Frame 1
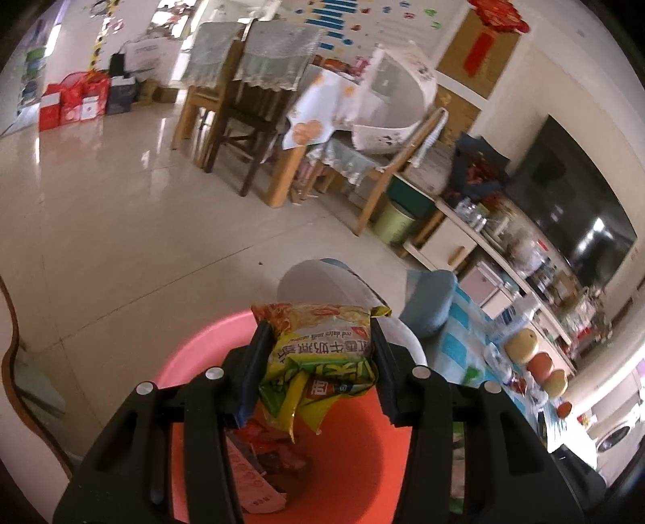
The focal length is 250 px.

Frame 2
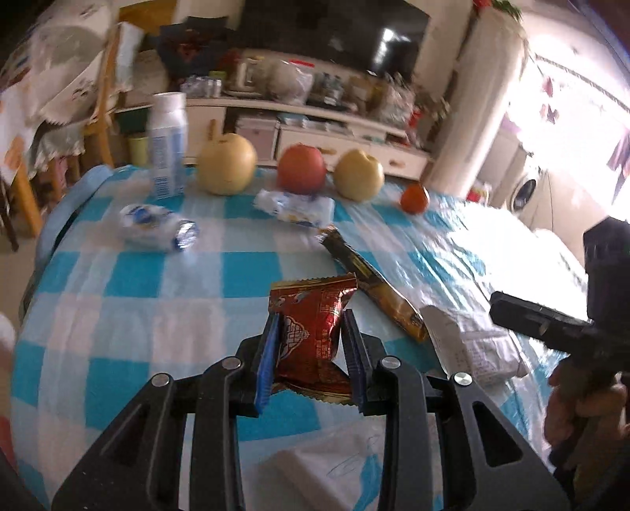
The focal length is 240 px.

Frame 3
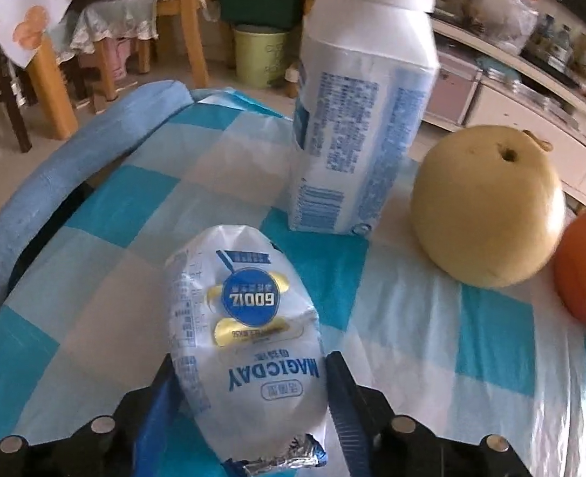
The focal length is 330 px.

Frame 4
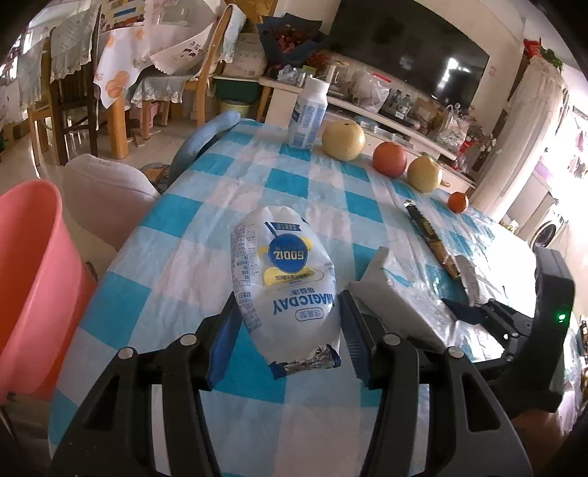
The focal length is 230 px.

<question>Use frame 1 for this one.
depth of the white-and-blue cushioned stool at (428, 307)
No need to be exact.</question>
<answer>408 mm.</answer>
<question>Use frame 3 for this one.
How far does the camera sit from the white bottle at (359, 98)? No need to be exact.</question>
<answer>107 mm.</answer>
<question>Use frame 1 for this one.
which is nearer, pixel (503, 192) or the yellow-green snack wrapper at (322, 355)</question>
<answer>The yellow-green snack wrapper at (322, 355).</answer>
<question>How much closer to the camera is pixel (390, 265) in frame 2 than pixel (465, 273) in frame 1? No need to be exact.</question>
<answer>1029 mm.</answer>
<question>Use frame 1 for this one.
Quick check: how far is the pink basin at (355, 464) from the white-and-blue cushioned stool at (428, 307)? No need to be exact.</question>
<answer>297 mm.</answer>
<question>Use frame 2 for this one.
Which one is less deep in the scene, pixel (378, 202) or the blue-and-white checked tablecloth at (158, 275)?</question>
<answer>The blue-and-white checked tablecloth at (158, 275).</answer>
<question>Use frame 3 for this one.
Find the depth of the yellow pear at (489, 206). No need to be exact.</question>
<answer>124 mm.</answer>
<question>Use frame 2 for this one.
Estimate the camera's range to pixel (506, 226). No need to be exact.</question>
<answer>544 mm.</answer>
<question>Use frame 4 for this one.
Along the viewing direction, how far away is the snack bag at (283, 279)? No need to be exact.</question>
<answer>114 mm.</answer>
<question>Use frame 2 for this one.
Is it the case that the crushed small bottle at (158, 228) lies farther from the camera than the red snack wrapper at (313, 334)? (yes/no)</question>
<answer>Yes.</answer>
